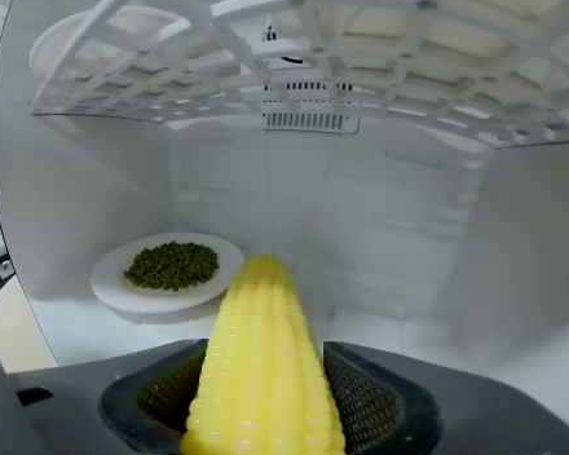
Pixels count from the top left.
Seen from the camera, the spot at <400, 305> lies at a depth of 177 mm.
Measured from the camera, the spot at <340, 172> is 183 mm away.
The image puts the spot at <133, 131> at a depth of 173 mm.
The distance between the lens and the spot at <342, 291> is 197 mm.
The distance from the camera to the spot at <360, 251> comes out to 188 mm.
